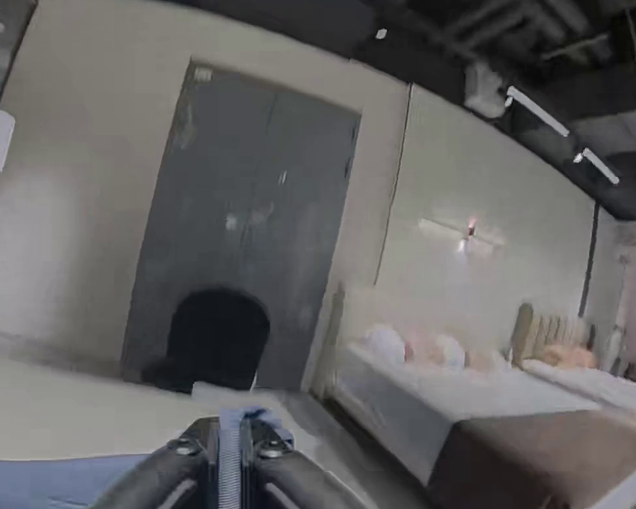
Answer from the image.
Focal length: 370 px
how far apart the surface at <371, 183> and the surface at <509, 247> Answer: around 6.0 ft
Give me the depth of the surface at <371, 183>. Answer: around 10.1 ft
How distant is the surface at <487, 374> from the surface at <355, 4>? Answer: around 9.4 ft
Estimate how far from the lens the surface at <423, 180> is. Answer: around 10.7 ft
